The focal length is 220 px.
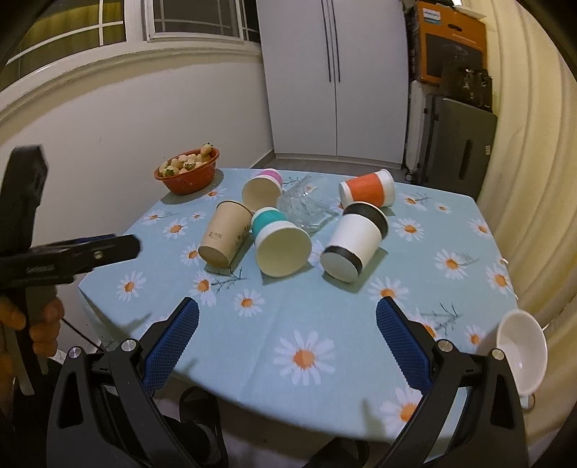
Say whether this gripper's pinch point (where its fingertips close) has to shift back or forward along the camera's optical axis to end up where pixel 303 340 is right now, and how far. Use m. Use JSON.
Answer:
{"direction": "forward", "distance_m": 0.100}

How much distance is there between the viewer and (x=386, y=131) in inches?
51.68

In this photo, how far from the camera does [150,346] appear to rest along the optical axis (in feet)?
0.221

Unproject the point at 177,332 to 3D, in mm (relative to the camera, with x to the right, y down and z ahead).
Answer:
(-49, 42, 85)

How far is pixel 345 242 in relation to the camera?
26.0 cm

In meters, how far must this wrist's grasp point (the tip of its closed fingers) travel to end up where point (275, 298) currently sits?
0.153

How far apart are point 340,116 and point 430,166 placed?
73.6 cm

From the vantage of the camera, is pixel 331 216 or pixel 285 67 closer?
pixel 331 216

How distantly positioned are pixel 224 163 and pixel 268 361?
118.6cm

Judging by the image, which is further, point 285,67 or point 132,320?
point 285,67

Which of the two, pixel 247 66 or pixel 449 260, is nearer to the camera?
pixel 449 260

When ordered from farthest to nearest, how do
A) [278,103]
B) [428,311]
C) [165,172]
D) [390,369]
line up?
1. [278,103]
2. [165,172]
3. [428,311]
4. [390,369]

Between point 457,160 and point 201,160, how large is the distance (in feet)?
3.730

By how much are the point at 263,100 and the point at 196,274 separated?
1.562m

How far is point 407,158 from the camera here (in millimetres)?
1338

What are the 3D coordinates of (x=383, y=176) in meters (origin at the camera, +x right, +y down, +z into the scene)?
(0.174, -0.112, 0.355)

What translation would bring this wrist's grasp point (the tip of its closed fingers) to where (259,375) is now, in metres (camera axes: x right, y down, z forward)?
(-0.029, 0.108, 0.072)

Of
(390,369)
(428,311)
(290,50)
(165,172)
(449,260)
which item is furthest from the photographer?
(290,50)

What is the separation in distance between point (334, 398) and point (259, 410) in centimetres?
7.6

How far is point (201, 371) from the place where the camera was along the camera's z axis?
0.669ft

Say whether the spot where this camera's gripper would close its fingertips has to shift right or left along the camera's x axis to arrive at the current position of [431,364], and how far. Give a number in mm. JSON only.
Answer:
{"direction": "right", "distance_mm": 52}

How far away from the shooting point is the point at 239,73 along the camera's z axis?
1087 mm

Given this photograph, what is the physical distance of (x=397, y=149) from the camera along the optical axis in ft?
4.495

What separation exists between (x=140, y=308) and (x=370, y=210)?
365 millimetres

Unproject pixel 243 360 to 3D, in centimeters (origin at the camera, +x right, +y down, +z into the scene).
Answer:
(-4.6, 13.4, 21.6)

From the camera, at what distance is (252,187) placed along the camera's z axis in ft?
1.280

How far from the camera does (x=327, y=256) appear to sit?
26.6cm
